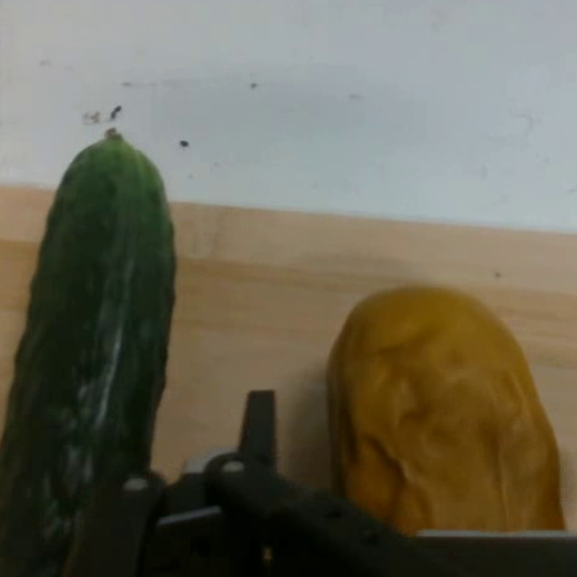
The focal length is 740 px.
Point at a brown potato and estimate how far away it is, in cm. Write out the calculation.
Pixel: (445, 441)
Edge pixels: (330, 415), (541, 406)
Size in pixels = sqrt((541 - 330)^2 + (415 - 406)^2) = 211 px
True size: about 5.0 cm
Depth = focal length * true size / size in pixels = 740 * 5.0 / 211 = 17.5 cm
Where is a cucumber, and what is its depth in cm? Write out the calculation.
Pixel: (90, 357)
Edge pixels: (17, 348), (163, 382)
Size in pixels = sqrt((163 - 17)^2 + (382 - 348)^2) = 150 px
True size: about 3.9 cm
Depth = focal length * true size / size in pixels = 740 * 3.9 / 150 = 19.2 cm
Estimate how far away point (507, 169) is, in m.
0.27
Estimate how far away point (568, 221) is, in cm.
25.8
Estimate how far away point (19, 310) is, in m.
0.24
